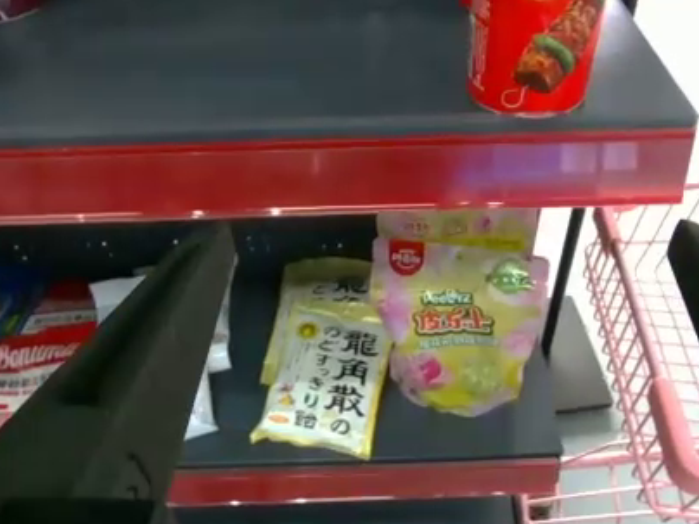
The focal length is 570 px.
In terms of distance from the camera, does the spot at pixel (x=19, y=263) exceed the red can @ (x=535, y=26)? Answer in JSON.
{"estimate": true}
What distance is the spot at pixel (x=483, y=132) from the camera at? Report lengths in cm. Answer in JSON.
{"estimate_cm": 28.8}
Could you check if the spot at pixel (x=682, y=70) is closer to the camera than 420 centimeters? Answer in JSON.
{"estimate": true}
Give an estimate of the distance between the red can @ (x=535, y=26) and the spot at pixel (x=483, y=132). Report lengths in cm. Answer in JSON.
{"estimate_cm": 5.7}
